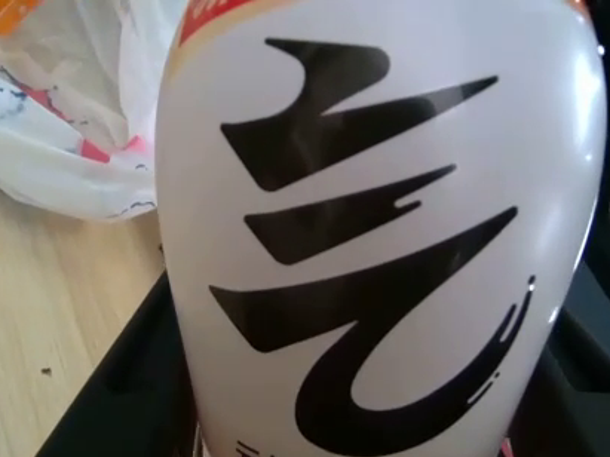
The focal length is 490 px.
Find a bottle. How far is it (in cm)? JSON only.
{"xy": [382, 131], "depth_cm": 5.8}
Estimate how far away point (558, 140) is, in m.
0.061
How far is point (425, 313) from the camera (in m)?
0.066
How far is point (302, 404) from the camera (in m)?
0.073
